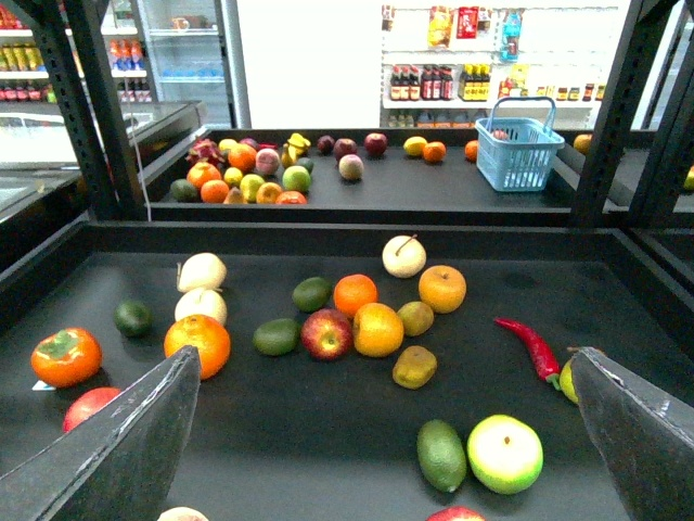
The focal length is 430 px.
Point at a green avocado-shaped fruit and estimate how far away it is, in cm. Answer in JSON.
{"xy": [441, 454], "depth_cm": 50.3}
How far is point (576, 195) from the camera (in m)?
1.008
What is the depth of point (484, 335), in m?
0.747
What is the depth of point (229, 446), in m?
0.563
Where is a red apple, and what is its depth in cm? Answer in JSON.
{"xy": [326, 333], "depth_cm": 66.7}
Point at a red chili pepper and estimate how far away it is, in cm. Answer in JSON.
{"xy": [530, 345], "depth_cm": 70.5}
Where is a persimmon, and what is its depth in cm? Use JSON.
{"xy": [65, 356], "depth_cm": 62.1}
